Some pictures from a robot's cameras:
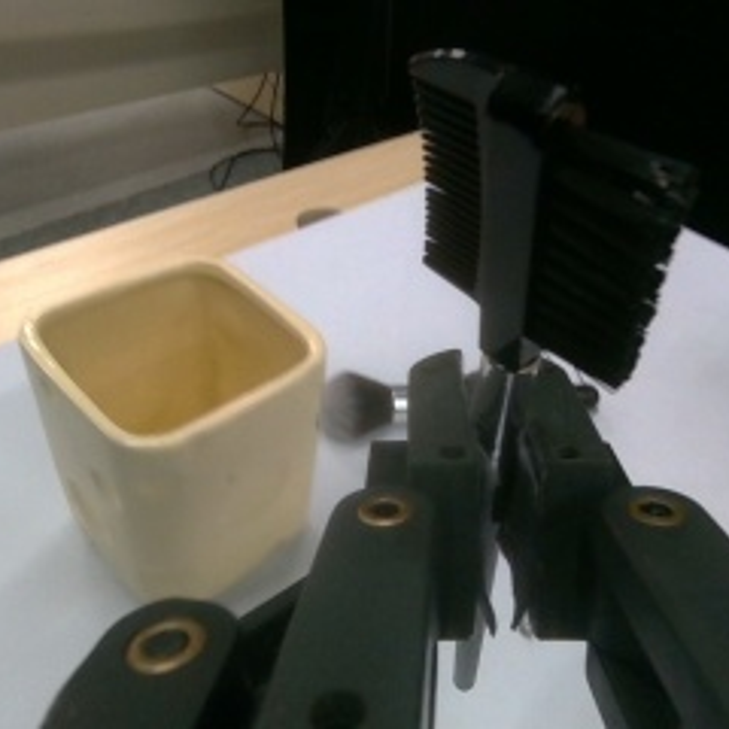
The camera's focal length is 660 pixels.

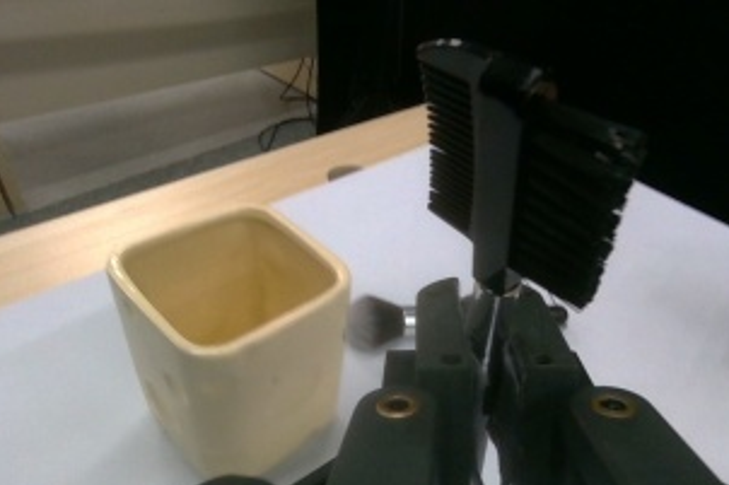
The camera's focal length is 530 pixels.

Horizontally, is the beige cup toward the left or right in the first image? Left
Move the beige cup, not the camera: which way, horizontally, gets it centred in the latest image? Right
